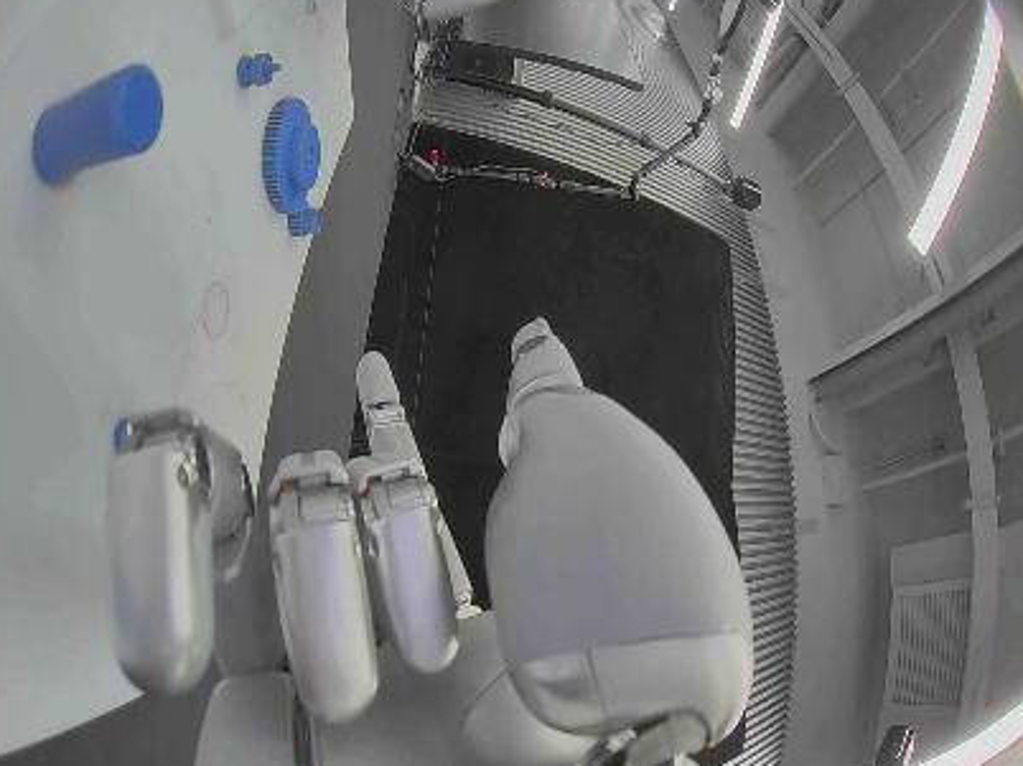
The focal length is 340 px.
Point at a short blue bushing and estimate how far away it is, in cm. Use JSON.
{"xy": [291, 141], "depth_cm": 16.5}
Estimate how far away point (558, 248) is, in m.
1.039
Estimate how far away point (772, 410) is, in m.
1.312
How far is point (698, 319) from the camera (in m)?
1.166
